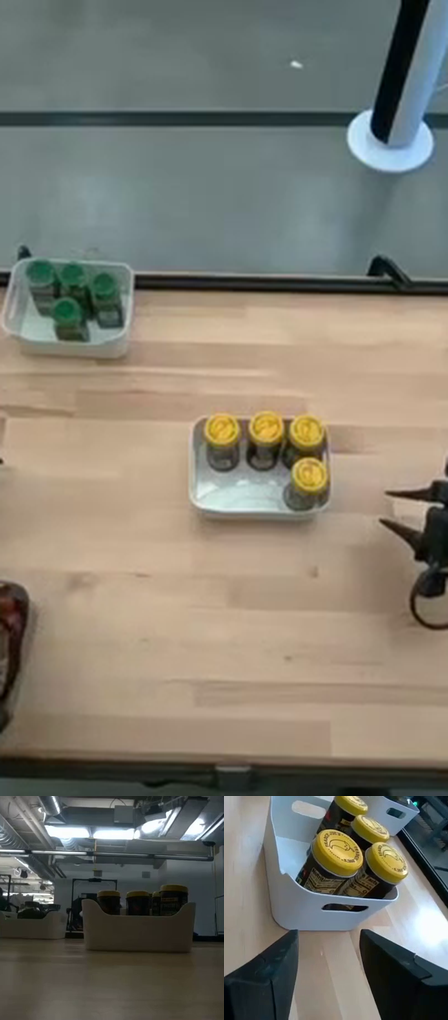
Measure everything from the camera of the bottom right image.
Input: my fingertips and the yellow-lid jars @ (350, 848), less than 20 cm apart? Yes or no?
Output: yes
